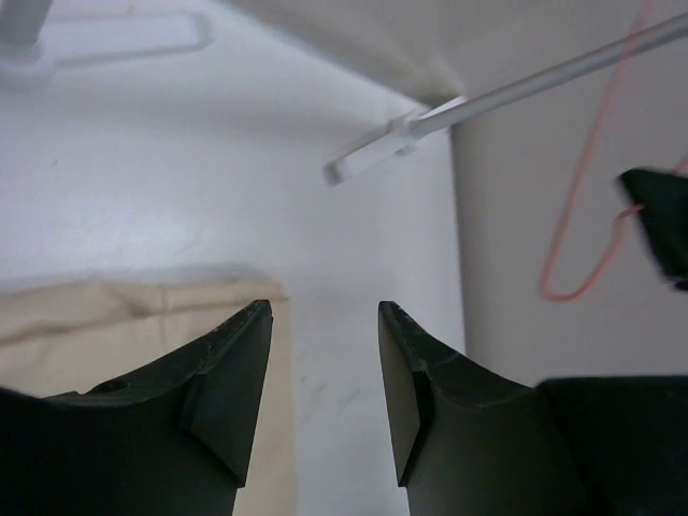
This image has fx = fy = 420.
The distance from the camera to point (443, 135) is 80 cm.
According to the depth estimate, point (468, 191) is 81 cm from the camera.
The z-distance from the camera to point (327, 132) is 58 cm.
